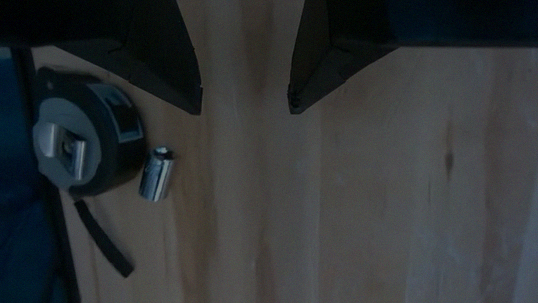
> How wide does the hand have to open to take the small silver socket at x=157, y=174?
0.016 m.
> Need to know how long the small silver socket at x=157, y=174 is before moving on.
0.031 m.
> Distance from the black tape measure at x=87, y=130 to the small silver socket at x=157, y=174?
0.041 m.
